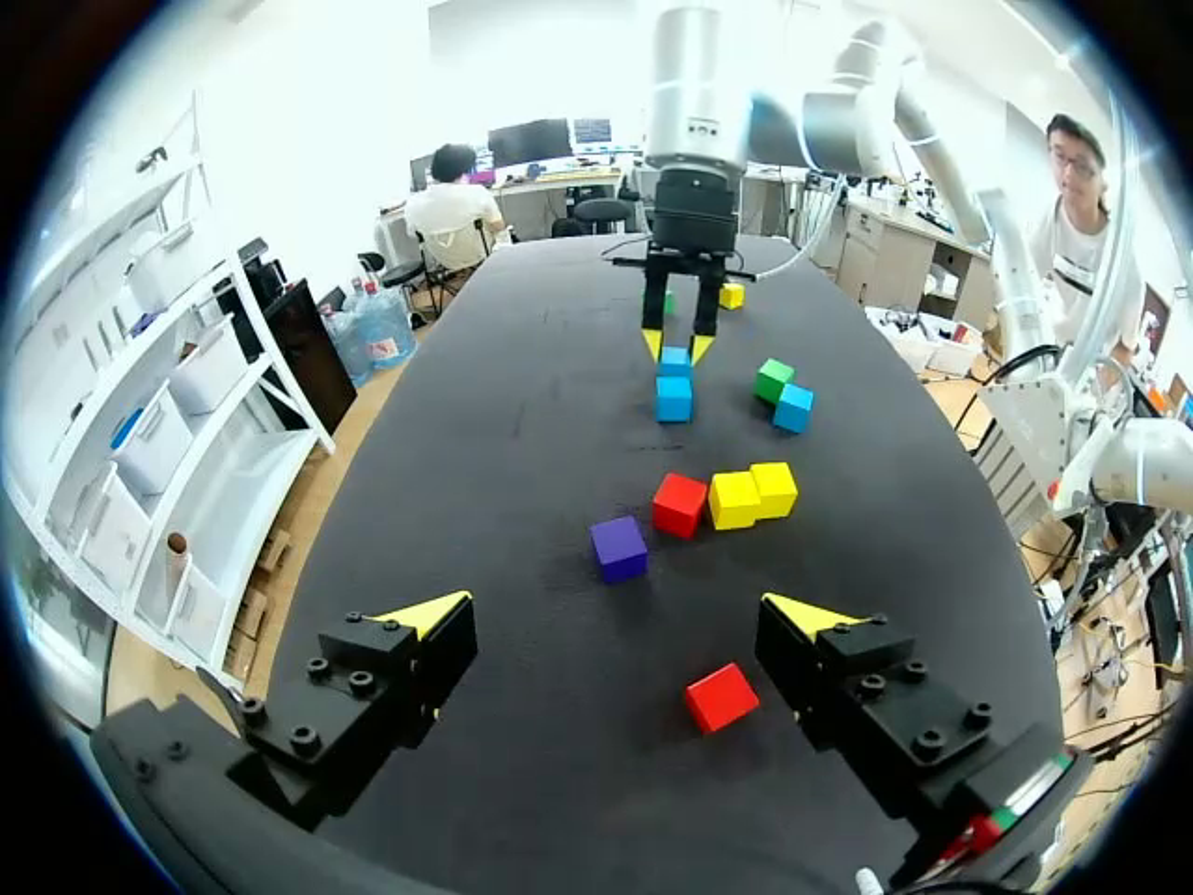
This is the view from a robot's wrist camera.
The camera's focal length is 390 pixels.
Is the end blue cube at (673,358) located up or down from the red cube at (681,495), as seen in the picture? Up
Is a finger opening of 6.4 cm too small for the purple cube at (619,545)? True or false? False
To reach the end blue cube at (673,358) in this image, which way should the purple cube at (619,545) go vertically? Up
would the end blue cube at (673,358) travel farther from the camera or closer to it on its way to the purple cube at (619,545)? Closer
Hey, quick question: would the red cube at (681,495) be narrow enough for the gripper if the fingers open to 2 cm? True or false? False
